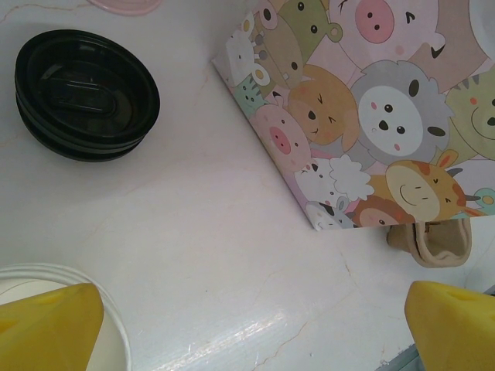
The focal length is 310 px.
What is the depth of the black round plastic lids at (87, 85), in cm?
22.6
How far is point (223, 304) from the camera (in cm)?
27.1
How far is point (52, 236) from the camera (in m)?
0.219
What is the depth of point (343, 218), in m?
0.280
